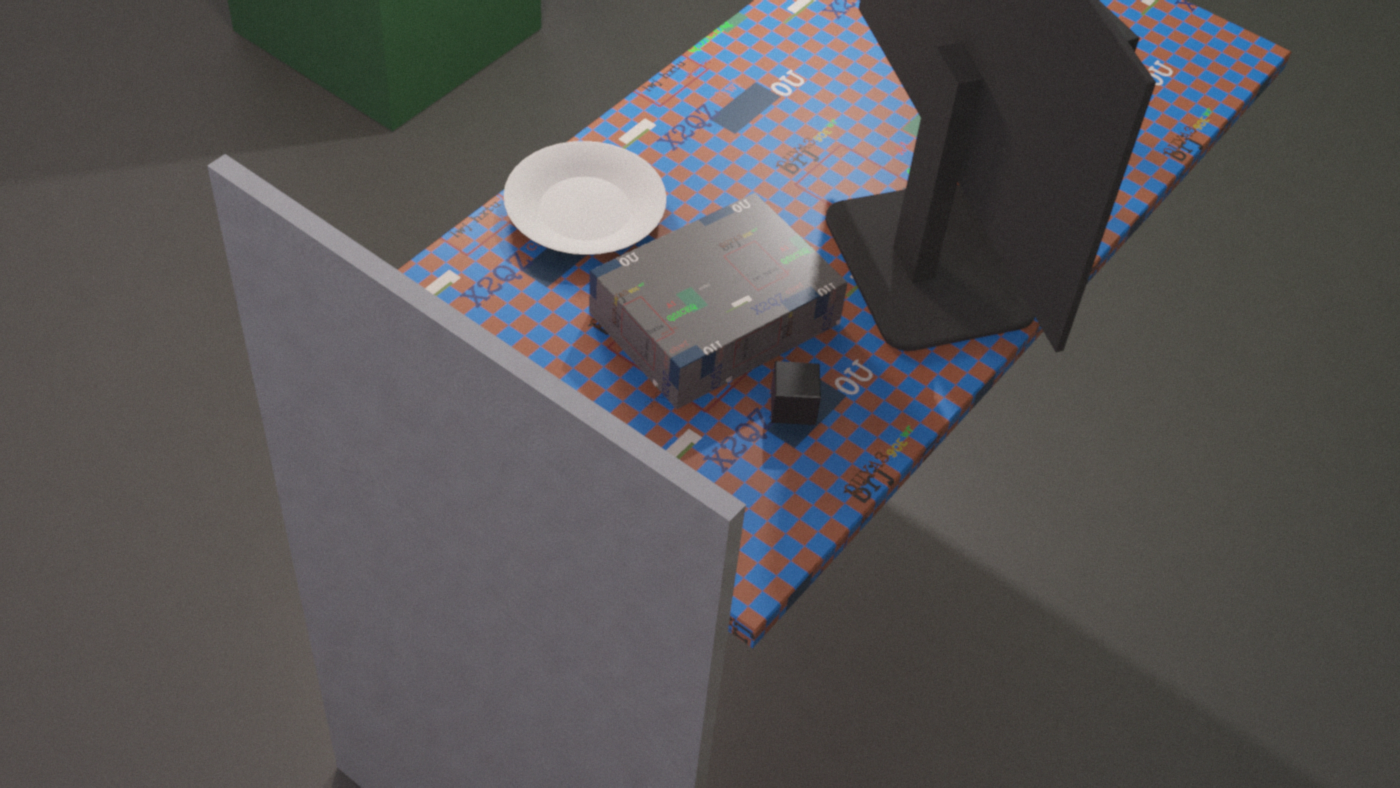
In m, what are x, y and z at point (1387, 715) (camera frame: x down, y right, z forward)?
(0.467, 0.998, 2.466)

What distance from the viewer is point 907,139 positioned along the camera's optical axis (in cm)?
194.5

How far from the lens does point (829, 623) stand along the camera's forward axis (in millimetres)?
2506

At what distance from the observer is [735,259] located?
1717 mm

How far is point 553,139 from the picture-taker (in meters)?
3.139

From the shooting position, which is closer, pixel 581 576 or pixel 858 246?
pixel 581 576

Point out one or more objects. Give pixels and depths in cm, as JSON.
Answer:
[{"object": "box", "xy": [716, 299], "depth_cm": 168.0}, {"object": "plate", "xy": [585, 197], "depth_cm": 184.5}]

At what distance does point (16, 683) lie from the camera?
2.360 meters

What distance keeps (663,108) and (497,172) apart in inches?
46.04

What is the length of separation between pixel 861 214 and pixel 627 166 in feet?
0.858

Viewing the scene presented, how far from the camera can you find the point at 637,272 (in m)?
1.697

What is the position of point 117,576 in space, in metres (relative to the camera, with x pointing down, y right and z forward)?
(0.266, -0.850, 2.480)

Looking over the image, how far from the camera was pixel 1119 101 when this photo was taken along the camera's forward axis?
135.3 centimetres

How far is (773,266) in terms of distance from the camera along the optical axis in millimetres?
1714

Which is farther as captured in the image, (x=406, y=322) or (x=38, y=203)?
(x=38, y=203)

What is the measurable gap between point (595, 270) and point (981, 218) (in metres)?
0.383

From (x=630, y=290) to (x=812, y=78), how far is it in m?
0.466
